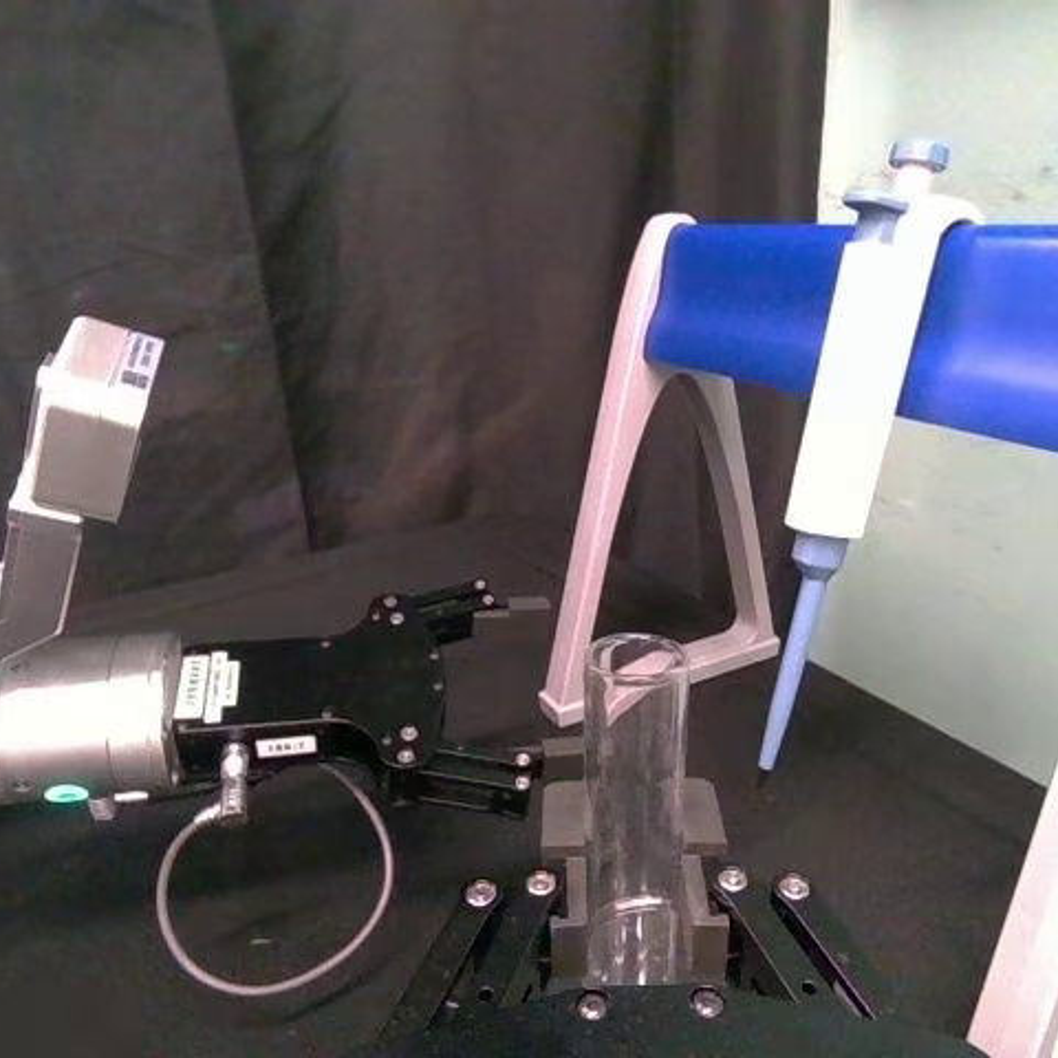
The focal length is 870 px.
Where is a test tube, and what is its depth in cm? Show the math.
Location: (616, 688)
Opposite edges: (589, 808), (679, 808)
Size in pixels = 679 - 589 = 90 px
Actual size ≈ 1.4 cm
Distance from the camera = focal length × actual size / size in pixels = 870 × 1.4 / 90 = 13.5 cm
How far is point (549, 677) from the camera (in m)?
0.518
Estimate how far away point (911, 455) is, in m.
0.823
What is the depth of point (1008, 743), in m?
0.802
